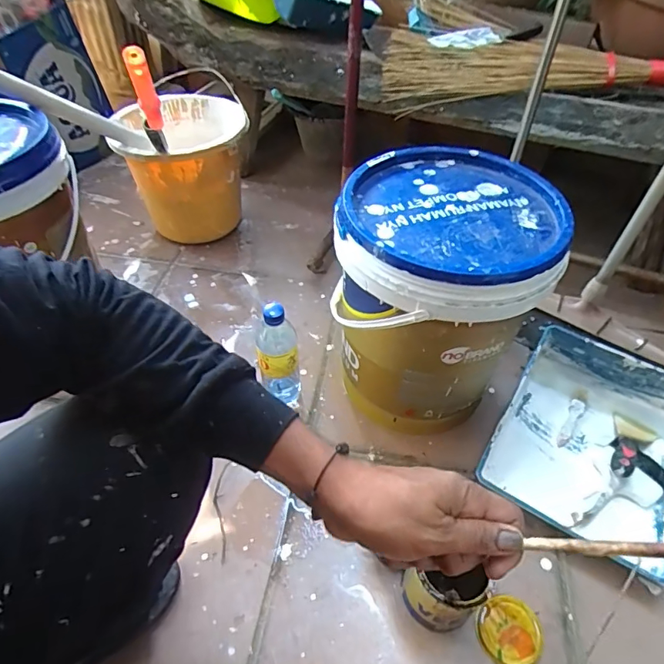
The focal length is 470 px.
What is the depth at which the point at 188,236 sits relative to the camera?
44.10 inches

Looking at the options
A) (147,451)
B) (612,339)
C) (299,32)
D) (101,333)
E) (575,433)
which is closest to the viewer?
(101,333)

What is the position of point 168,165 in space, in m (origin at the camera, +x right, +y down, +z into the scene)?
(-0.331, -0.337, 0.960)

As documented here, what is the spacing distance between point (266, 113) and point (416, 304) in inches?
45.17

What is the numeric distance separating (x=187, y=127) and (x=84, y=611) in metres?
1.093

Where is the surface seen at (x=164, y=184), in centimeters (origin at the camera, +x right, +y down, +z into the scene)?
(-35.4, -31.2, 100.4)

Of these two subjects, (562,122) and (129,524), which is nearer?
(129,524)

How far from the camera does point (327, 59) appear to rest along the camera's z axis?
42.71 inches

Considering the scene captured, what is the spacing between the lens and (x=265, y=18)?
1.243 m

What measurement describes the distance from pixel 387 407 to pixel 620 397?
1.460 feet

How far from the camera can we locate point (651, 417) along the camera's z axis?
2.763 feet

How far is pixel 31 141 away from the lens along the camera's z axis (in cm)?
76.5

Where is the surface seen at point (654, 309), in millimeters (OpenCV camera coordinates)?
(691, -49, 1017)

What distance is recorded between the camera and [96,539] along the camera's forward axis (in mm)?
353

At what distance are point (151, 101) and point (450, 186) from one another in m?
0.505

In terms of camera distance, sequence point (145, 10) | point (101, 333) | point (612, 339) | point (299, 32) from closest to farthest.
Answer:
point (101, 333) < point (612, 339) < point (299, 32) < point (145, 10)

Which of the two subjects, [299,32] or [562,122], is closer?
[562,122]

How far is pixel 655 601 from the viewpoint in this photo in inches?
25.71

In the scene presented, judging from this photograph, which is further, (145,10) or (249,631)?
(145,10)

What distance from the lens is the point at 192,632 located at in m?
0.612

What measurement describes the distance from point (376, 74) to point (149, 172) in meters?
0.529

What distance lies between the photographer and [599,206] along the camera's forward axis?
3.775ft

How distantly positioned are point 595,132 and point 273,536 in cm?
90.2
